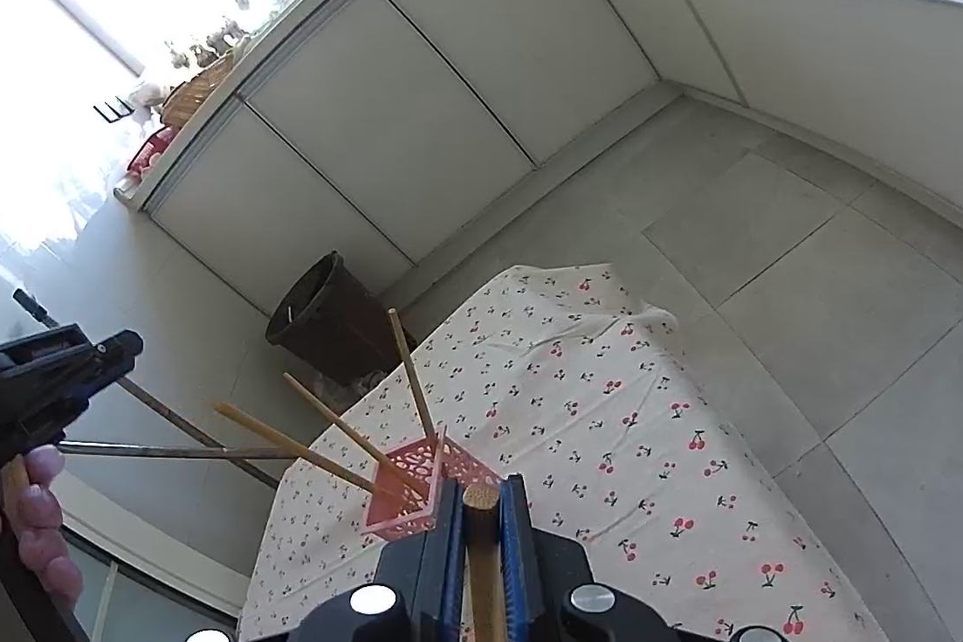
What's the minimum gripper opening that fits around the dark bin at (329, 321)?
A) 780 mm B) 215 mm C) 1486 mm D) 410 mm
B
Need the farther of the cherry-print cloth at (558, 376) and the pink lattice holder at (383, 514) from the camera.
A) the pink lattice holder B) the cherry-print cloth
B
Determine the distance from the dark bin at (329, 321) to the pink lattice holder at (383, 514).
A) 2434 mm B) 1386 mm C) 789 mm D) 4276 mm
C
